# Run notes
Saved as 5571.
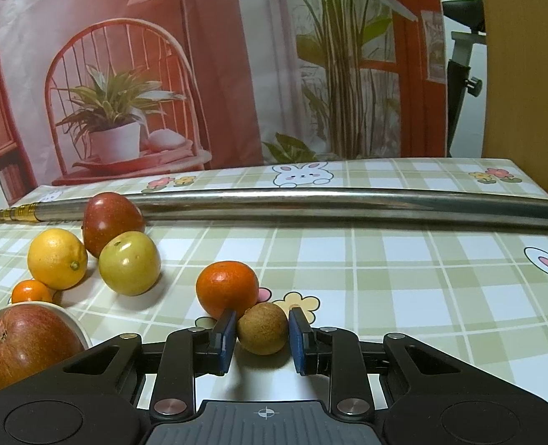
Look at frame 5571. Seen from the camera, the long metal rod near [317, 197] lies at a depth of 260 mm.
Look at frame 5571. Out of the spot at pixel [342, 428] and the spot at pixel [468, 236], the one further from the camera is the spot at pixel [468, 236].
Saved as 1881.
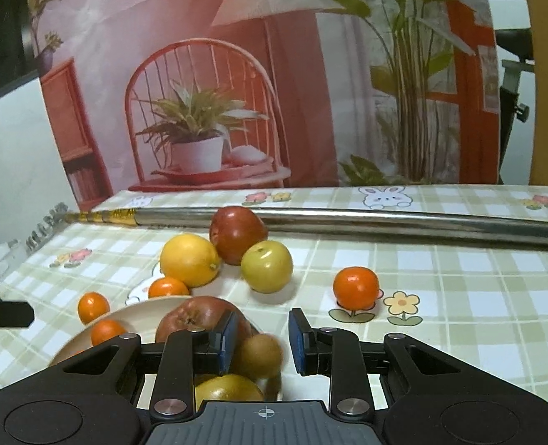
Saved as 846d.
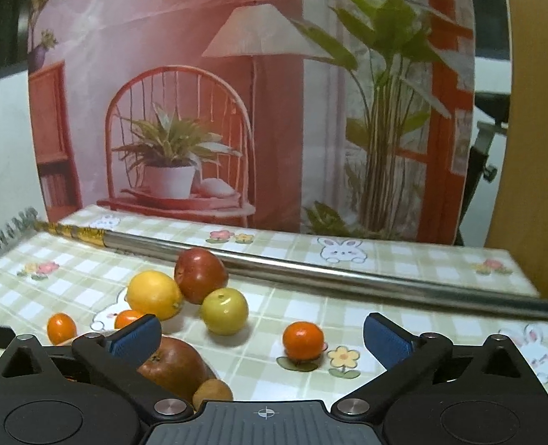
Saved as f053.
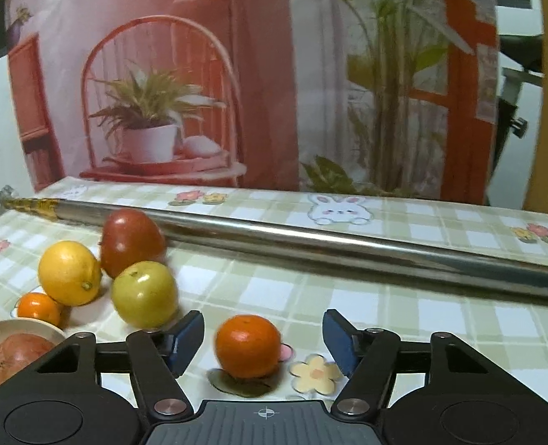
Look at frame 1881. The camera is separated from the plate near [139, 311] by 252 mm.
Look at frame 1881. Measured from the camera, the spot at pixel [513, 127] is 720 mm away.
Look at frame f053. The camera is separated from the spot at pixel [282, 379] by 162 mm.
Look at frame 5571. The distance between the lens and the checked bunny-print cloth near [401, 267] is 207 mm.
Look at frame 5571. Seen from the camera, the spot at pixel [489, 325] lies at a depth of 146 mm.
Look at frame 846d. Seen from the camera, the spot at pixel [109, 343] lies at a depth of 82 mm.
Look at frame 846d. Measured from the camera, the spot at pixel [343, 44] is 567 mm away.
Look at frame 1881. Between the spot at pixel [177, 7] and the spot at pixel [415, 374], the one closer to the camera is the spot at pixel [415, 374].
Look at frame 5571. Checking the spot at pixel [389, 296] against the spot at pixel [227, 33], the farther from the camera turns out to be the spot at pixel [227, 33].
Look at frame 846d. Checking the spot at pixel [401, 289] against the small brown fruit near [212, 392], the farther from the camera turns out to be the spot at pixel [401, 289].
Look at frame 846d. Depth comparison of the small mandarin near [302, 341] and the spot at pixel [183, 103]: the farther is the spot at pixel [183, 103].
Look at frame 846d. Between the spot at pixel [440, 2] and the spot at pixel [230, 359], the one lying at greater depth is the spot at pixel [440, 2].
